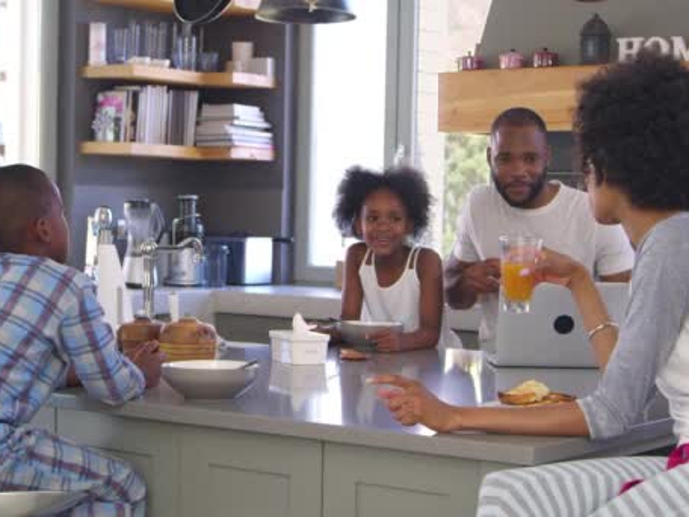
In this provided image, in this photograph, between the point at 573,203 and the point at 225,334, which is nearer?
the point at 573,203

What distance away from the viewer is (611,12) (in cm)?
516

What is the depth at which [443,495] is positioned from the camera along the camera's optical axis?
228 centimetres

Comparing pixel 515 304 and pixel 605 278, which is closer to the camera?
pixel 515 304

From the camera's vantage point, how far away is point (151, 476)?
2.66m

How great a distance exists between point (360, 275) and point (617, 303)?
1135 mm

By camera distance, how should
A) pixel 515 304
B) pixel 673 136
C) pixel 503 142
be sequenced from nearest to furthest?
pixel 673 136
pixel 515 304
pixel 503 142

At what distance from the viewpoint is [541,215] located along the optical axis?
3874 mm

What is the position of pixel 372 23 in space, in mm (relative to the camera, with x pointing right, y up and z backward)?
(122, 1024, -5913)

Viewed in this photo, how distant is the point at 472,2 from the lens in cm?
556

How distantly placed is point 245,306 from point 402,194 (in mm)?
1578

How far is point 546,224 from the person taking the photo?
12.7ft

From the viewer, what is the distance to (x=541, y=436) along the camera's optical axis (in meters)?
2.26

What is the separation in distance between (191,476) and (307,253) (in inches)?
140

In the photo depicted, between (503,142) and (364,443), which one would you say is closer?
(364,443)

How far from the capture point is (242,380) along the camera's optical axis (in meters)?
2.64

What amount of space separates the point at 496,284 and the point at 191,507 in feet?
4.32

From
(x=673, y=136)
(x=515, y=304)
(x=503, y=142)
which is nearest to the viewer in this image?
(x=673, y=136)

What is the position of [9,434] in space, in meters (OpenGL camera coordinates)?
(-0.60, -0.32, -2.46)

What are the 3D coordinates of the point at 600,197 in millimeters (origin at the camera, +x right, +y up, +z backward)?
(436, 104, -2302)

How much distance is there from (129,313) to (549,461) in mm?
1567

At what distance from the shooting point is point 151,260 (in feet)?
12.4

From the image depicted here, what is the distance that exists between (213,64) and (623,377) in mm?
4054
